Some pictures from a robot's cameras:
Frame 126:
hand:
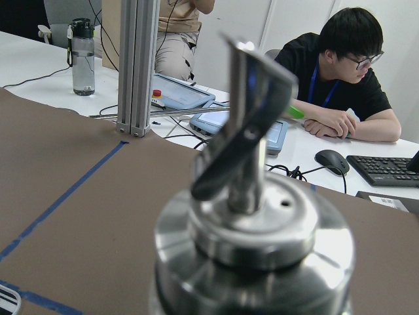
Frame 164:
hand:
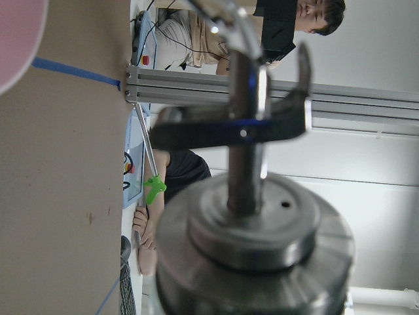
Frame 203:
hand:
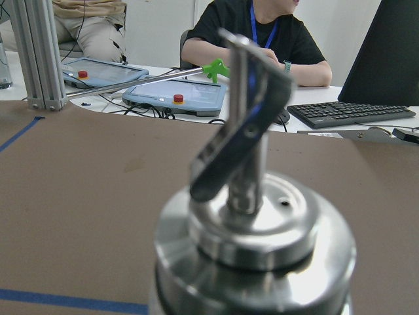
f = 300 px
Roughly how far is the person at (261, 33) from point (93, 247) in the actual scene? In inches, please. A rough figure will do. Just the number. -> 42
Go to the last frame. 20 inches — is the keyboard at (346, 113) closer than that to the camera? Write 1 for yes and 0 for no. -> 0
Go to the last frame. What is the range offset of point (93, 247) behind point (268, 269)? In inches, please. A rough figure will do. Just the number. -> 8
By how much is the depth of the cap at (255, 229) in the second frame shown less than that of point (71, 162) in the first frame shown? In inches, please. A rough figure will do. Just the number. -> 16
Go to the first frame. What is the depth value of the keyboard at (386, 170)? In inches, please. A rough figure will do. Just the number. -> 37
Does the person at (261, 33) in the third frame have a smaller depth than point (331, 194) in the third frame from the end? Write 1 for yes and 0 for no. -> 0
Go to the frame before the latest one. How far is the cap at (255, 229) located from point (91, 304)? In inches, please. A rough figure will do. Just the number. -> 19
